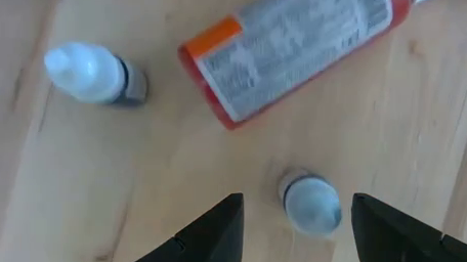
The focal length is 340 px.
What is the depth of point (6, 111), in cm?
13.0
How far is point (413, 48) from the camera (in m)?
0.14
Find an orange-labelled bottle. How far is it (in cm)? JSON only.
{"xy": [253, 57], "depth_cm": 10.1}
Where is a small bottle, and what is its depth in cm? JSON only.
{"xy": [89, 74], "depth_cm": 9.2}
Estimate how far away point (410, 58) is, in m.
0.14
